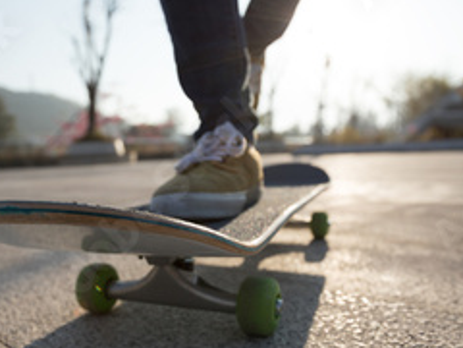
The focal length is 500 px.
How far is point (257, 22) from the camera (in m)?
0.844
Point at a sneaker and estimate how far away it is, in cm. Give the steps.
Pixel: (213, 178)
Endpoints: (159, 213), (255, 149)
Size in pixels = √((255 - 159)² + (213 - 149)²) = 115 px
True size ≈ 14.4 cm
Depth = focal length × true size / size in pixels = 500 × 14.4 / 115 = 62.6 cm
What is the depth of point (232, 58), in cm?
62.7
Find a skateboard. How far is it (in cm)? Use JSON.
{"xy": [159, 244], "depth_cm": 44.1}
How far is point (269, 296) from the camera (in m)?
0.465
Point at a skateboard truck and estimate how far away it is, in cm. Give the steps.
Pixel: (184, 292)
Endpoints: (78, 279), (280, 306)
Size in pixels = √((280 - 78)² + (306 - 279)²) = 204 px
True size ≈ 21.0 cm
Depth = focal length × true size / size in pixels = 500 × 21.0 / 204 = 51.5 cm
